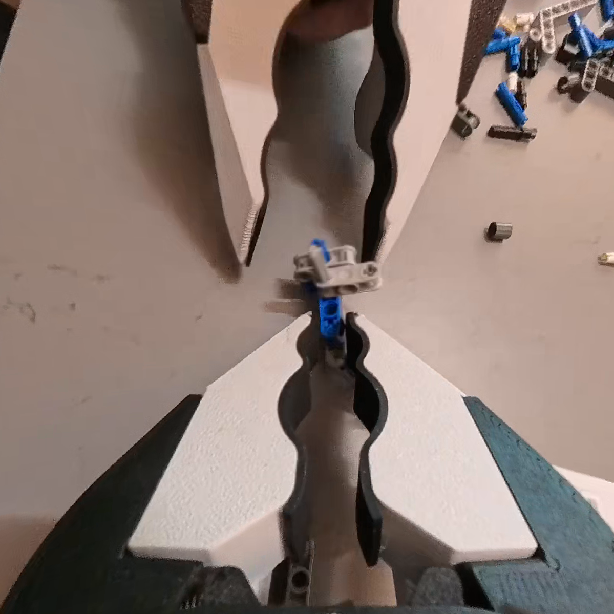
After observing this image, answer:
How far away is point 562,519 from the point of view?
0.061 m

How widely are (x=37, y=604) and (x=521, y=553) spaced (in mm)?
70

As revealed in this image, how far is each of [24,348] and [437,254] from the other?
163 millimetres

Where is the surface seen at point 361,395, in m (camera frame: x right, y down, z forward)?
(0.015, 0.023, 0.103)

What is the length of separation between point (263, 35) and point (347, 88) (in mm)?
92

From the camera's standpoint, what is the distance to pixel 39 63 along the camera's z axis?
0.625 feet

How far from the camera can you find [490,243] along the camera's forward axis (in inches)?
7.45

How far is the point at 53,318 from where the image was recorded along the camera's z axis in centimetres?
15.2

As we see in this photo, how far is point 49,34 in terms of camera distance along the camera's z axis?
7.73 inches

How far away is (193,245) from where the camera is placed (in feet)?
0.556

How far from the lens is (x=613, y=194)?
211 millimetres

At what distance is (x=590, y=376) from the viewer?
171 mm

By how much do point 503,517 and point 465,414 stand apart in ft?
0.084

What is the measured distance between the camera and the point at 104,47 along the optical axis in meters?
0.198

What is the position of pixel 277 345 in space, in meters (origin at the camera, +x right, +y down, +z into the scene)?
(-0.007, 0.012, 0.112)

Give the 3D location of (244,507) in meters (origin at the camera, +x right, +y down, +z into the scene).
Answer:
(-0.010, 0.034, 0.067)
